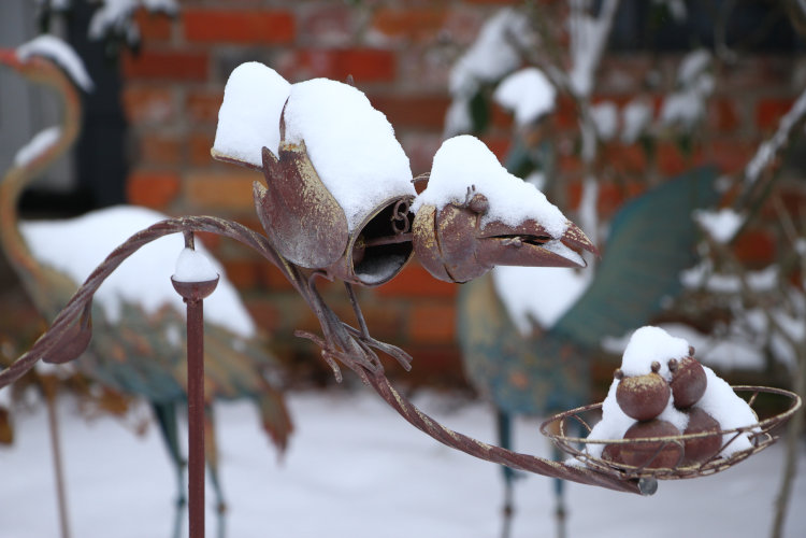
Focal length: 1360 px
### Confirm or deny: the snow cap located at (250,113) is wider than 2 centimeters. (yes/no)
yes

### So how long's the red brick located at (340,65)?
20 centimeters

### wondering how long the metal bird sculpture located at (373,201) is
28 centimeters

